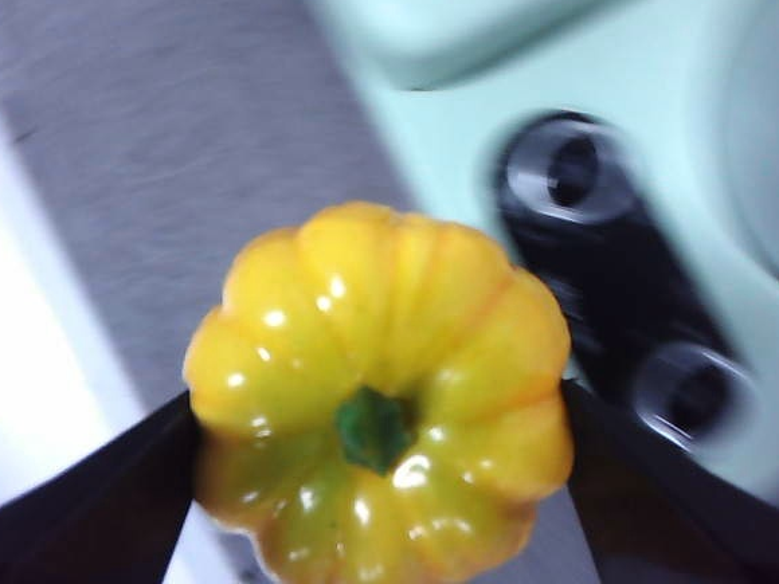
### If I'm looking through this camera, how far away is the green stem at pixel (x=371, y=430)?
Approximately 92 millimeters.

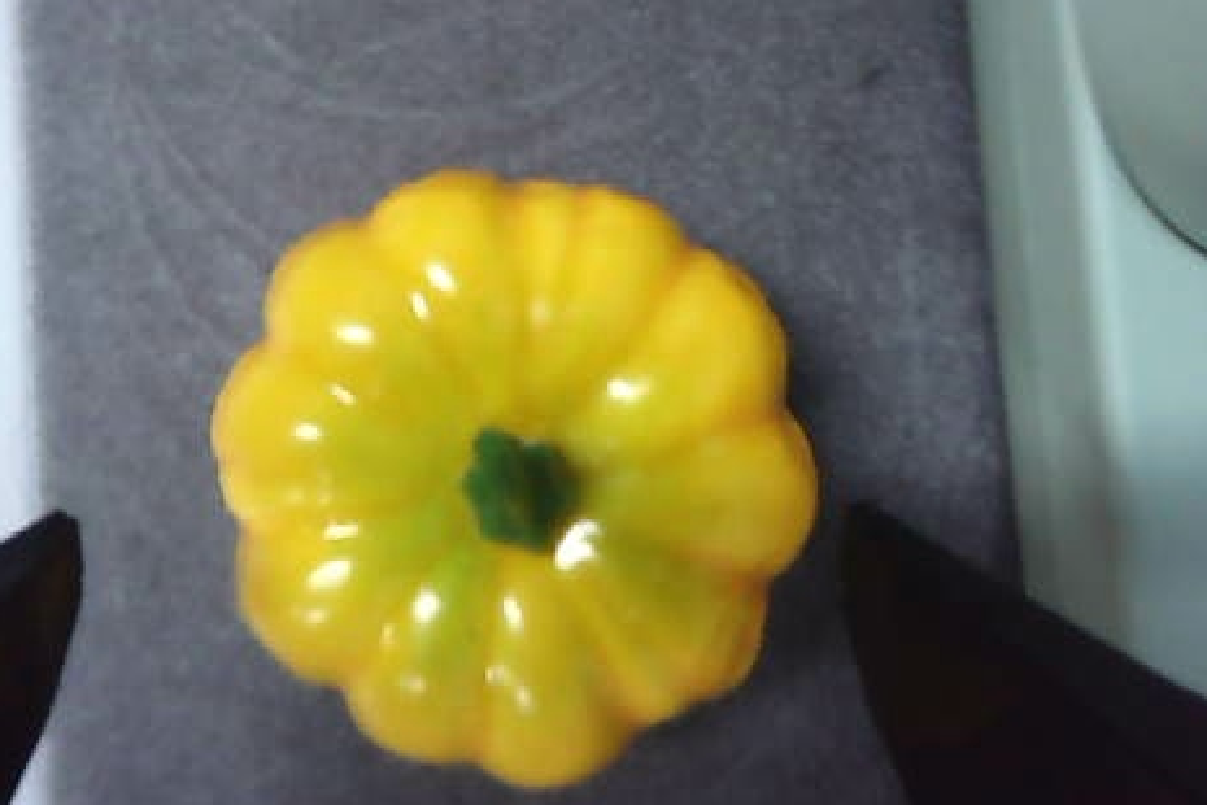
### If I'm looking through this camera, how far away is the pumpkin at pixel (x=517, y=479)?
Approximately 137 millimeters.

